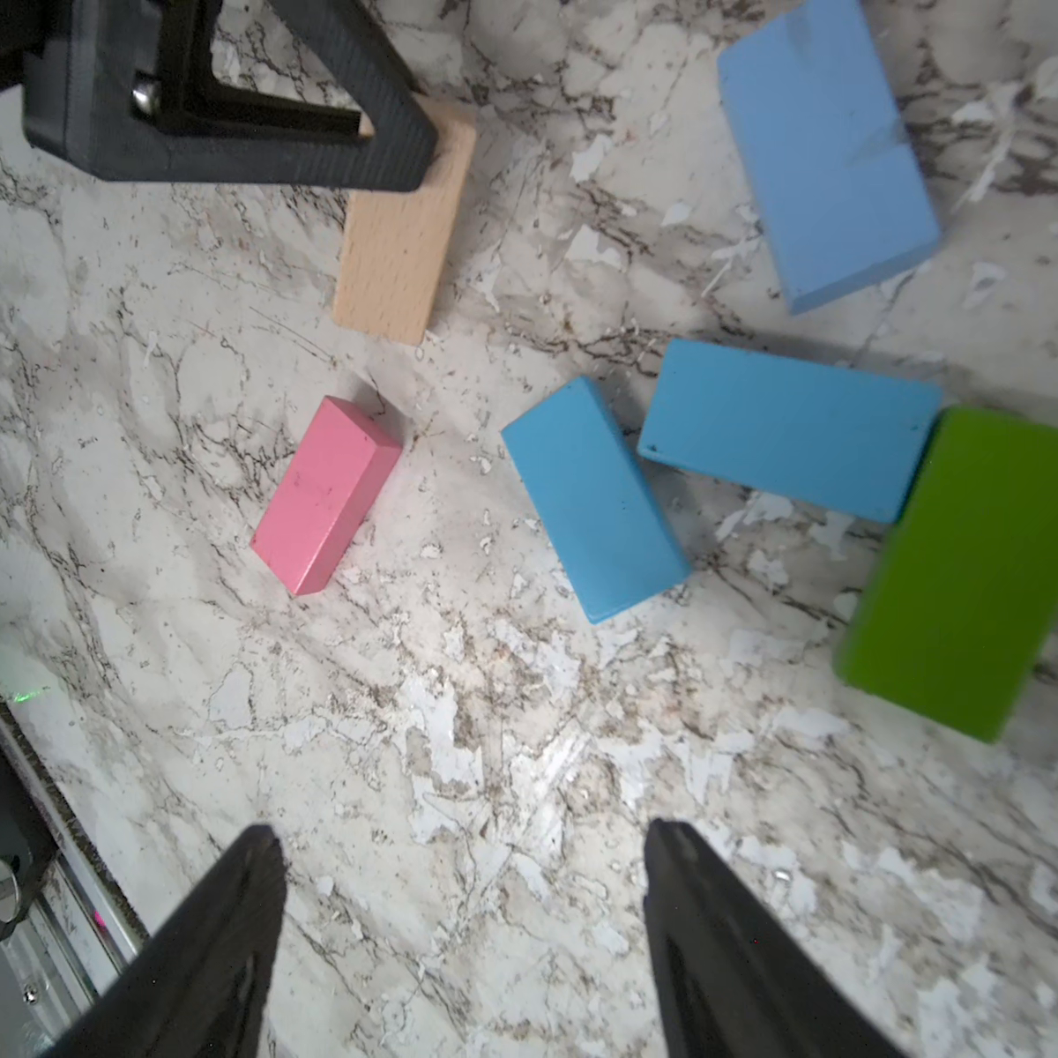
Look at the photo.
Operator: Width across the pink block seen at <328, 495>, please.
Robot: 32 mm
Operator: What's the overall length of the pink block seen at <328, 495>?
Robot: 63 mm
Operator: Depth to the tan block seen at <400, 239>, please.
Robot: 160 mm
